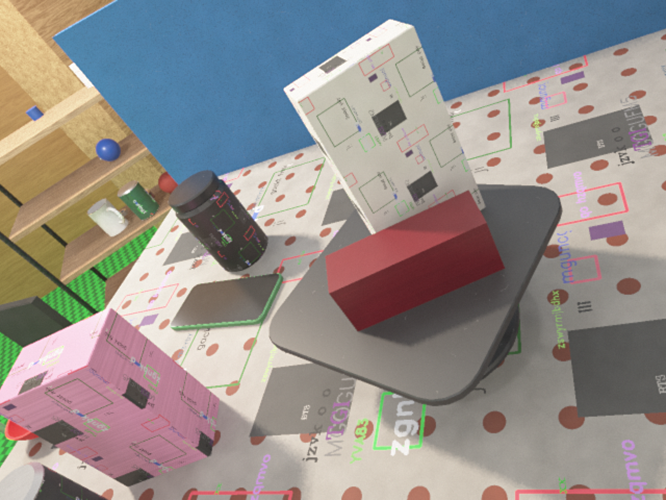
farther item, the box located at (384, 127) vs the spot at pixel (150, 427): The spot at pixel (150, 427).
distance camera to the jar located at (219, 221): 67 centimetres.
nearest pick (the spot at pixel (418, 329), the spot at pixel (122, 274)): The spot at pixel (418, 329).
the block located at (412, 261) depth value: 36 centimetres.
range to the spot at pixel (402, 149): 38 centimetres.
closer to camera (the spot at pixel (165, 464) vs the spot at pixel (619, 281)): The spot at pixel (619, 281).
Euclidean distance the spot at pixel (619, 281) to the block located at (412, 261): 20 centimetres.
